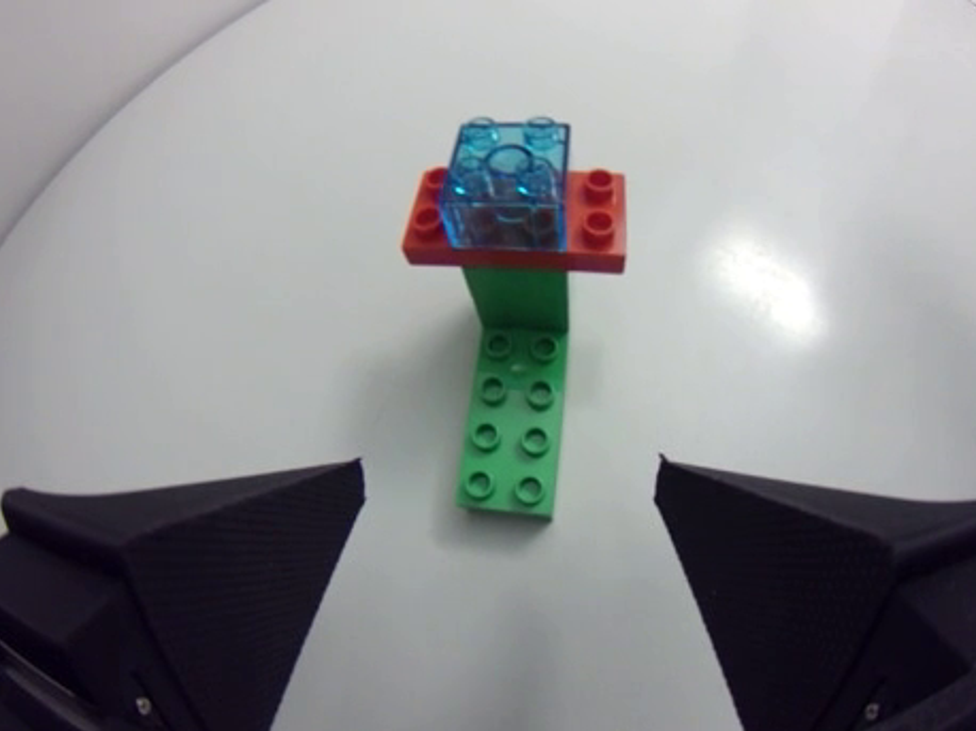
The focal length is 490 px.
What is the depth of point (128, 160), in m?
0.31
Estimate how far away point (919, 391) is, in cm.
15.7
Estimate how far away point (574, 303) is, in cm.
19.6
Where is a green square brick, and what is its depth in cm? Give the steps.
Position in the image: (512, 440)
Endpoints: (503, 512), (524, 330)
Size in the image = sqrt((524 - 503)**2 + (512 - 330)**2) = 183 px
Physical size ~ 6.3 cm
Distance from the camera = focal length * physical size / size in the image = 490 * 6.3 / 183 = 16.9 cm
